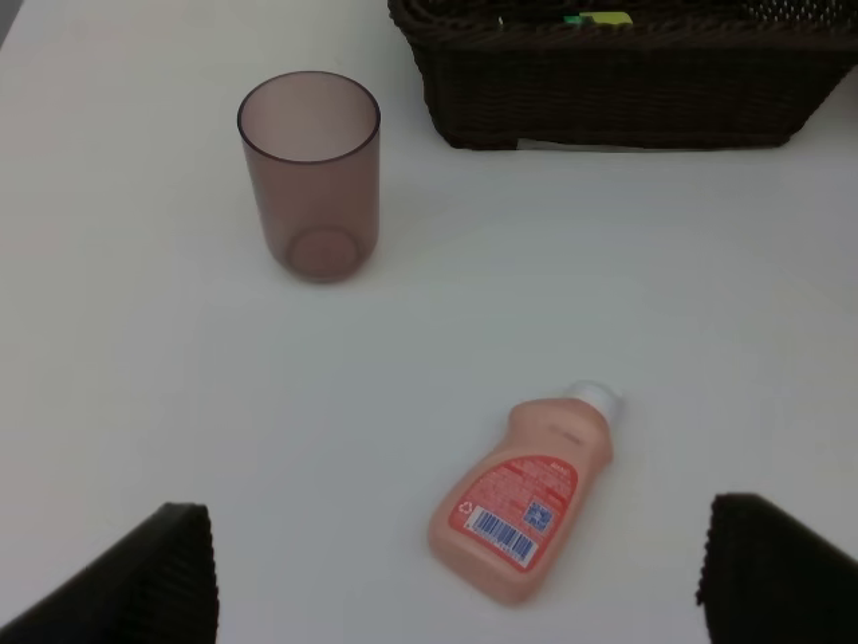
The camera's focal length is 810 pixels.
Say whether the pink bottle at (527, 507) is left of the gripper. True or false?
false
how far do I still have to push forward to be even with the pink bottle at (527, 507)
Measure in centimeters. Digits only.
19.7
